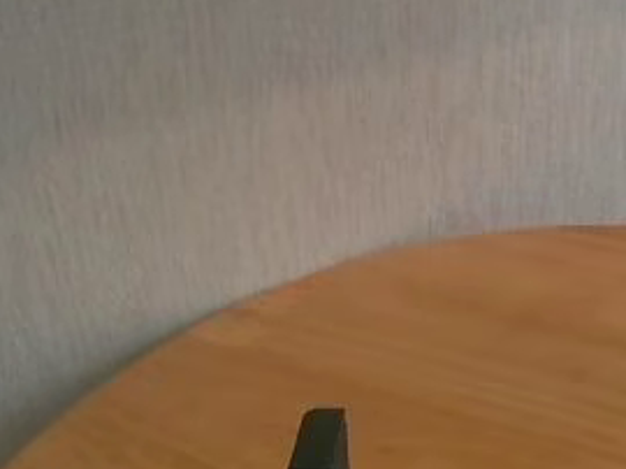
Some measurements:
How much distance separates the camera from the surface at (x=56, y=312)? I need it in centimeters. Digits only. 49.9
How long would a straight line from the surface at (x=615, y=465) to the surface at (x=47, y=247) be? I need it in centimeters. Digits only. 29.5
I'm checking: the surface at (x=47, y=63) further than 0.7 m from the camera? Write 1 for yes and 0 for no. 0
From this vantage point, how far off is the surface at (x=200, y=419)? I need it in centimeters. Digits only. 45.7
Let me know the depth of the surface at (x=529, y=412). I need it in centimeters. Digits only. 42.9
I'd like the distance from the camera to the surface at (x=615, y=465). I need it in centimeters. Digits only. 38.9
